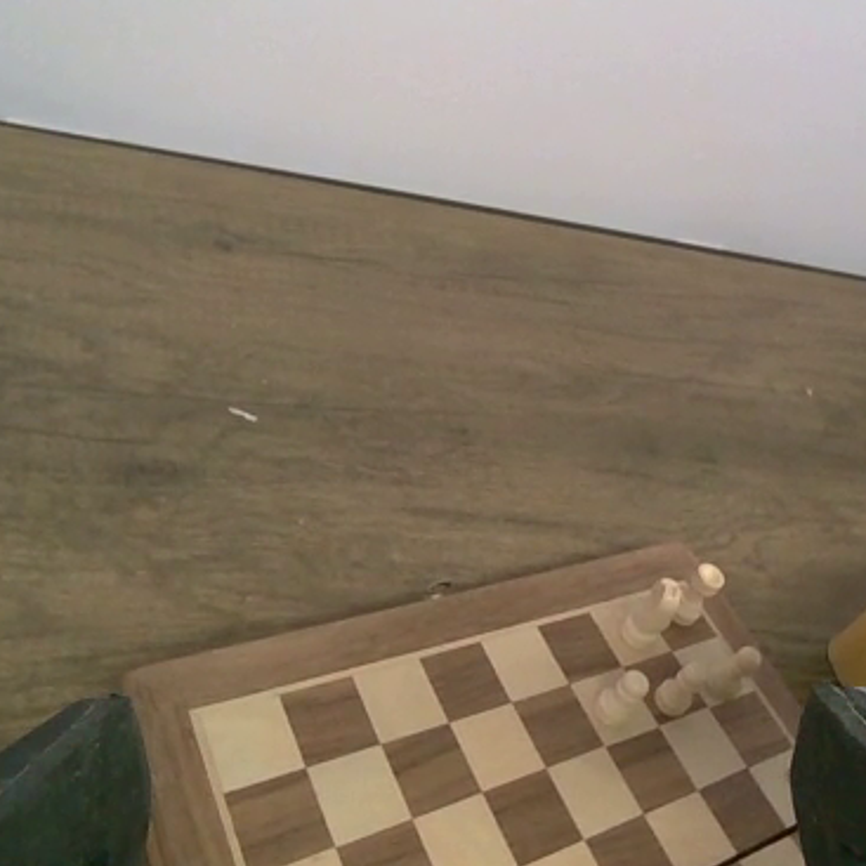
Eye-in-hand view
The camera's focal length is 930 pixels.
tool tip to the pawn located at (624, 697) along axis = 23.0 cm.
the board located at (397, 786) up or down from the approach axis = Down.
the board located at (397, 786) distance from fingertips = 26.8 cm.
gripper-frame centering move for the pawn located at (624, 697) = Right 6.5 cm and down 20.1 cm.
